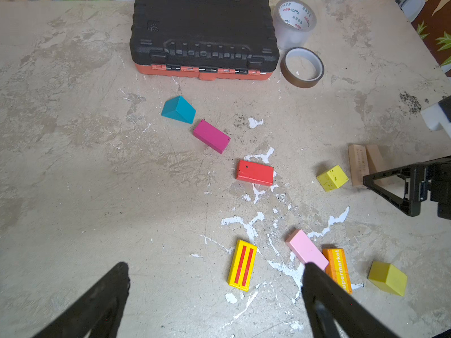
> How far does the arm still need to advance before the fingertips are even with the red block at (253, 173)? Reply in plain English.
About 21.4 cm.
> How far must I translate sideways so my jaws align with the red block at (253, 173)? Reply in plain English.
Maybe 6.6 cm right.
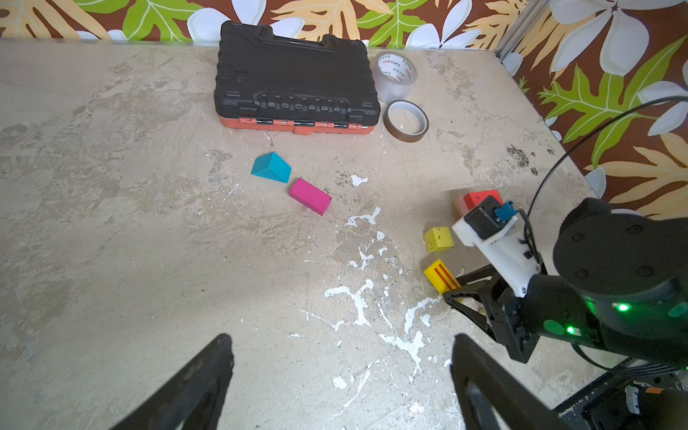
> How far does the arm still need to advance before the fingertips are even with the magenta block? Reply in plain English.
About 27.8 cm.
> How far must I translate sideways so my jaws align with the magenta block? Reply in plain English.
Maybe 4.9 cm left.
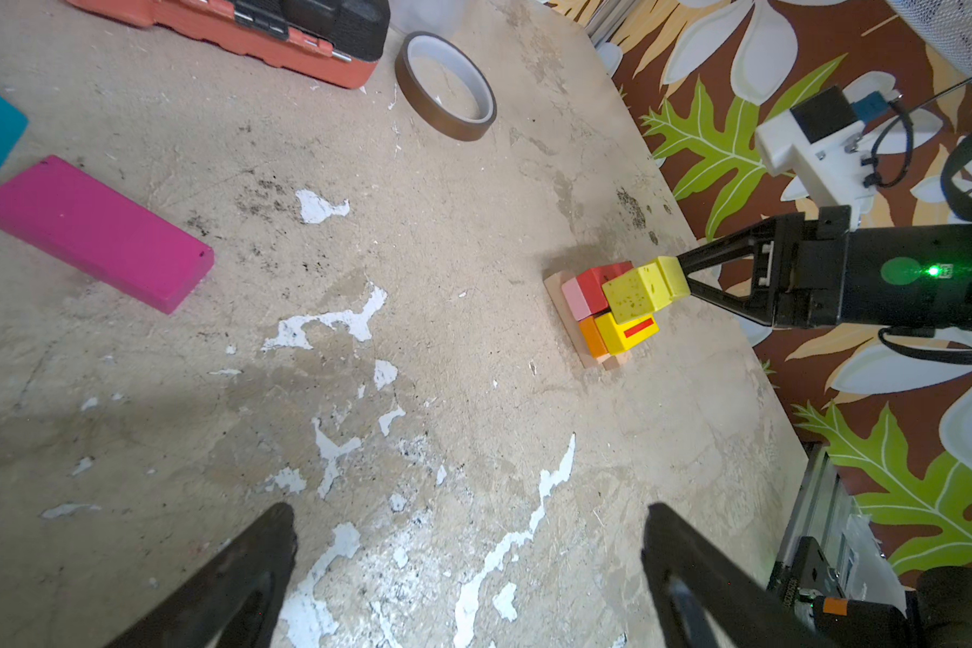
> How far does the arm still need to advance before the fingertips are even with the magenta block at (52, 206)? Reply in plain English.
About 7.6 cm.
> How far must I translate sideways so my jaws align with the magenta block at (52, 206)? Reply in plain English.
Maybe 15.0 cm left.
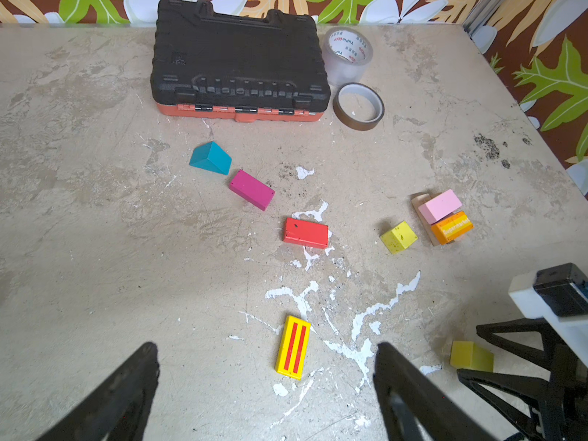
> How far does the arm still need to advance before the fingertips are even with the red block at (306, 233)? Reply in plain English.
About 23.0 cm.
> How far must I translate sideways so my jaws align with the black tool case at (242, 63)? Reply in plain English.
Maybe 3.1 cm left.
